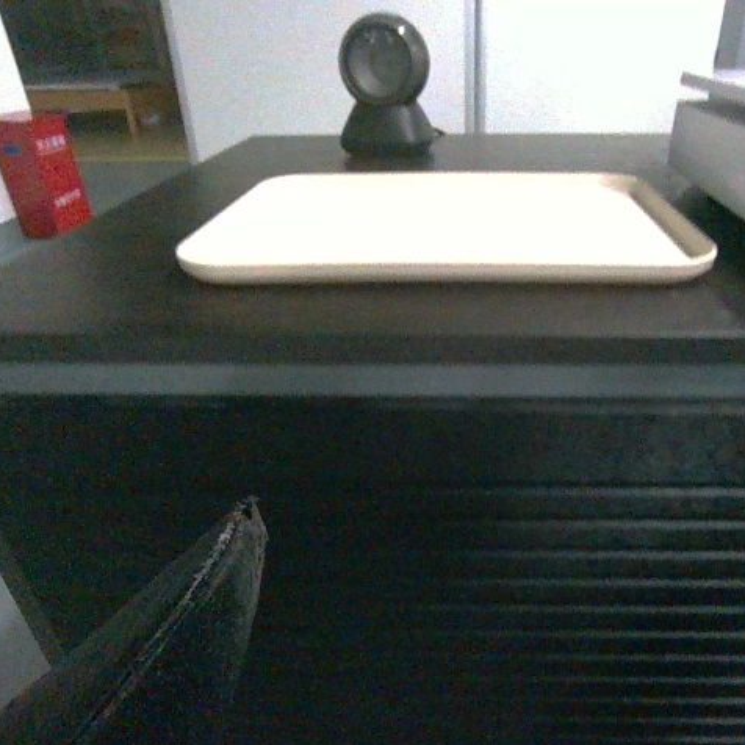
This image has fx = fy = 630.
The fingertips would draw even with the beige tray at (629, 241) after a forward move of 31.9cm.
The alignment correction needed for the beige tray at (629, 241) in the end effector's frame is 9.9cm to the right and 5.3cm down.
